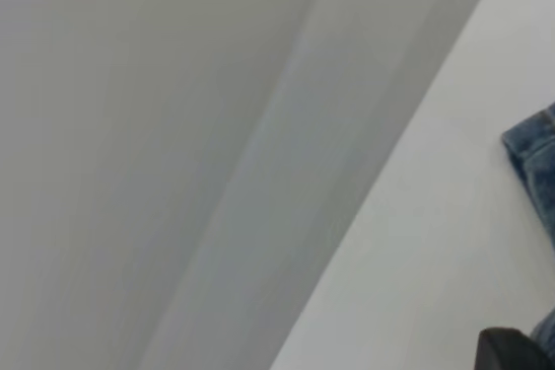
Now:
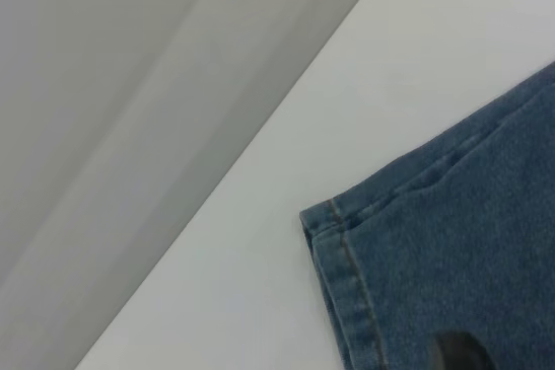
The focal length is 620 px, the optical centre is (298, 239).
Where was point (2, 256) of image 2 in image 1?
[161, 261]
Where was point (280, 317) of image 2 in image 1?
[495, 278]
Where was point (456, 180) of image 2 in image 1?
out of view
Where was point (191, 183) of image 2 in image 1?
[353, 144]
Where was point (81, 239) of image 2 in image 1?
[240, 231]
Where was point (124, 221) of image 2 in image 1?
[283, 202]
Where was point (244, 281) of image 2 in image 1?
[436, 240]
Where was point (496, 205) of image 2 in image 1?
out of view
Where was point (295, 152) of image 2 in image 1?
[481, 69]
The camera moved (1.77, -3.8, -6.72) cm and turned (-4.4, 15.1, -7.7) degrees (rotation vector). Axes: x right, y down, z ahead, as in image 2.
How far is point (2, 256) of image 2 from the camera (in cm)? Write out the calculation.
Match in image 1: (161, 261)
Lens distortion: small
With the camera's turn undone = (161, 261) rotated by (4.4, -15.1, 7.7) degrees = (-24, 181)
Disparity in y = 181 - 256 = -75 px
Pixels from centre = 181 - 239 = -58 px
Depth = (focal length * move down - pixels from centre * move ahead) / disparity = (620 * (-3.8) - (-58) * (-6.72)) / (-75) = (-2356 - 389.76) / (-75) = -2745.76 / (-75) = 36.6 cm
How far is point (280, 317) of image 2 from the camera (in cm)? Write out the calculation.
Match in image 1: (495, 278)
Lens distortion: small
With the camera's turn undone = (495, 278) rotated by (4.4, -15.1, 7.7) degrees = (322, 244)
Disparity in y = 244 - 317 = -73 px
Pixels from centre = 244 - 239 = 5 px
Depth = (focal length * move down - pixels from centre * move ahead) / disparity = (620 * (-3.8) - 5 * (-6.72)) / (-73) = (-2356 - (-33.6)) / (-73) = -2322.4 / (-73) = 31.8 cm
